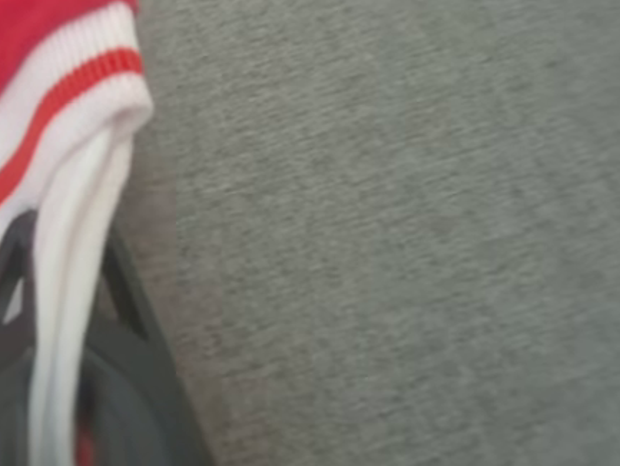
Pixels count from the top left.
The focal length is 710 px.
### I'm checking: the spot at column 212, row 12 further than 200 millimeters from the camera?
no

### is the spot at column 477, row 122 more distant from the lens than the spot at column 265, row 347
yes

### how far apart the spot at column 521, row 350 and the spot at column 212, row 12
(in millimeters) No need to be exact.
79 millimeters

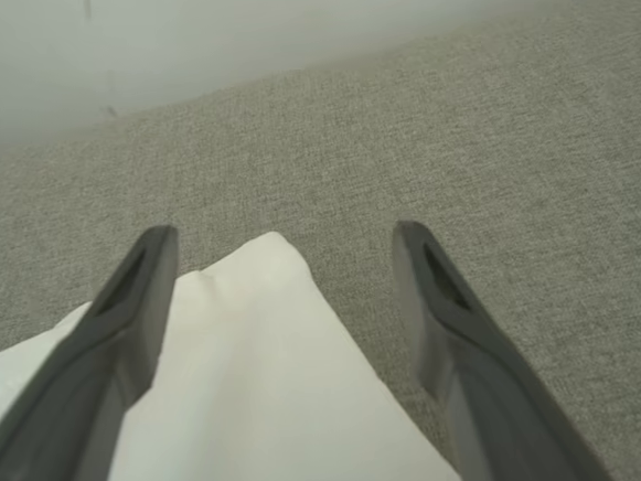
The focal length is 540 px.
### I'm checking: the spot at column 606, row 181 further than 90 millimeters from the camera?
yes

### is the spot at column 611, row 363 more distant from the lens than the spot at column 511, row 216
no

### how far apart the spot at column 633, row 262 and the spot at column 511, row 216
(in millimeters) No need to be exact.
33 millimeters

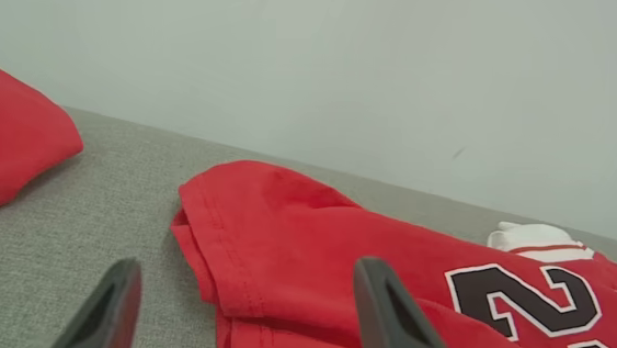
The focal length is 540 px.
### I'm checking: the spot at column 523, row 73 further than 400 millimeters from the camera?
yes

### is the spot at column 589, row 186 more distant from the lens than the spot at column 591, row 278
yes

### how far apart the spot at column 523, row 73 and the spot at column 591, row 278
(in millimeters) No need to be exact.
351 millimeters

